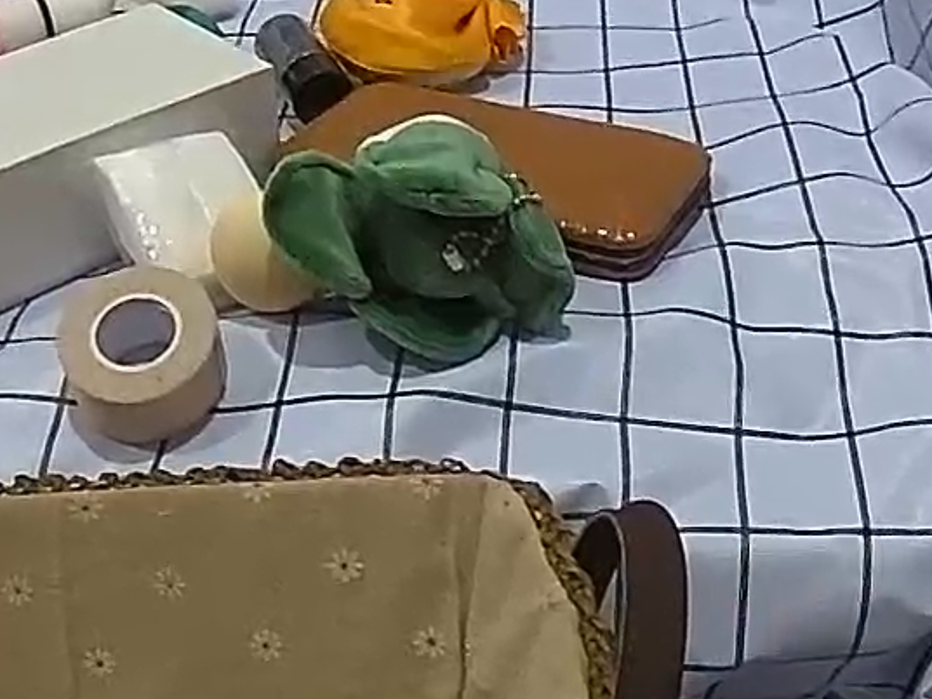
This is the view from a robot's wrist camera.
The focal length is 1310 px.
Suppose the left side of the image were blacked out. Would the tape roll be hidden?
Yes
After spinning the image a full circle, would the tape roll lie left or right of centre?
Left
